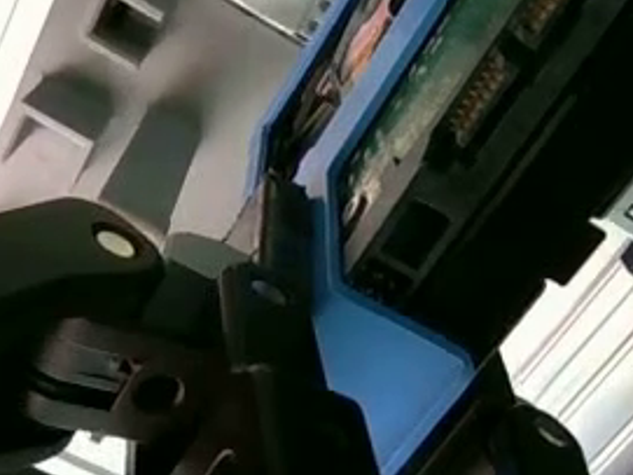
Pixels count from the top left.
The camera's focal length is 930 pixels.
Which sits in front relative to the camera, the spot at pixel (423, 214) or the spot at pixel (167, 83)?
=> spot at pixel (423, 214)
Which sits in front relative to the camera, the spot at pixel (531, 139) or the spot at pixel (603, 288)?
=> spot at pixel (531, 139)
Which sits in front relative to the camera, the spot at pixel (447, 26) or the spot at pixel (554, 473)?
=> spot at pixel (554, 473)
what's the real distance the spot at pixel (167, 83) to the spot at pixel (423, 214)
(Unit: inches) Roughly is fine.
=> 14
